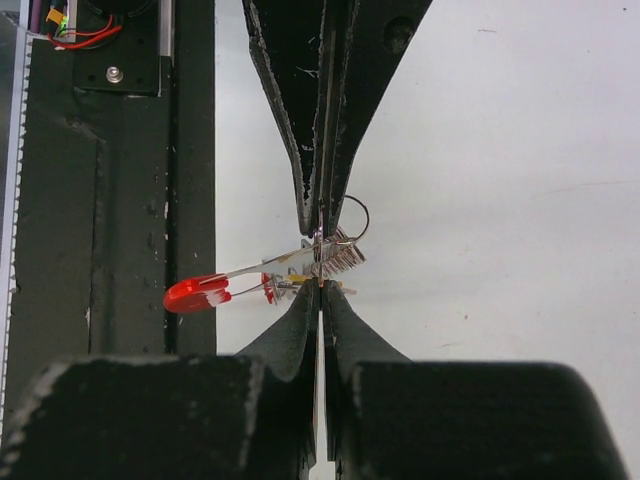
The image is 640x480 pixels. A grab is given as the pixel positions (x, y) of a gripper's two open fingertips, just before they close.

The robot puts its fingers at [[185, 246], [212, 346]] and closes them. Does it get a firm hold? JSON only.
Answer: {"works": true}

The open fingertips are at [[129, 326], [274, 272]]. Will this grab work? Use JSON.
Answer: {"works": false, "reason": "blocked"}

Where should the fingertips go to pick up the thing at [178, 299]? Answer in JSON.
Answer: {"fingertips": [[196, 258], [210, 331]]}

